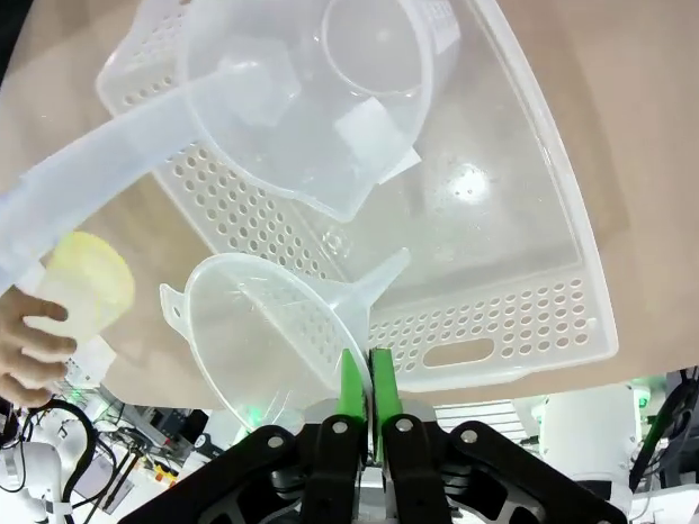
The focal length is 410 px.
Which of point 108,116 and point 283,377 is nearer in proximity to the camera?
point 283,377

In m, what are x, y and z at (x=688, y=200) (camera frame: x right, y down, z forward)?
(0.218, -0.041, 0.196)

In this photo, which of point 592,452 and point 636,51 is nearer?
point 636,51

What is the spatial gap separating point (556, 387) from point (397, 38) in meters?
0.319

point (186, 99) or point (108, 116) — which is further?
point (108, 116)

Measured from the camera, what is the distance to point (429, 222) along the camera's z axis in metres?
0.280

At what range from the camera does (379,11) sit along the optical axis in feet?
0.675

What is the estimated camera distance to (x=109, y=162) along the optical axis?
15.7cm

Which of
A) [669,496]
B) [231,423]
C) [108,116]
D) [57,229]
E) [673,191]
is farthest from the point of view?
[231,423]

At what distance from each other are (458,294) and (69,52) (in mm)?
425

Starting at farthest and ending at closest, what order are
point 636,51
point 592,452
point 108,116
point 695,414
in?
point 695,414 → point 592,452 → point 108,116 → point 636,51

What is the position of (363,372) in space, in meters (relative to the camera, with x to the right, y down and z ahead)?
(0.004, 0.034, 0.124)

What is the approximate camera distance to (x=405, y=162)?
260 mm

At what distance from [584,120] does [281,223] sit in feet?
0.722

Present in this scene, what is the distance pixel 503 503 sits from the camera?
8.2cm

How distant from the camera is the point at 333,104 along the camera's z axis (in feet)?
0.824

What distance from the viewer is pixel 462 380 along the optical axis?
0.253 meters

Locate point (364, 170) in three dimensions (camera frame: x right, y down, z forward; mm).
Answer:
(10, -62, 272)

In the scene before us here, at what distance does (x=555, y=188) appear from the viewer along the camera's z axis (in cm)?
23.1

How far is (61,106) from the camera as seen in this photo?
1.098ft

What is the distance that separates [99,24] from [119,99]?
134 millimetres

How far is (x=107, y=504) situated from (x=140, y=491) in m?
0.303

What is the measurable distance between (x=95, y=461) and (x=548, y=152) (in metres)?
2.904
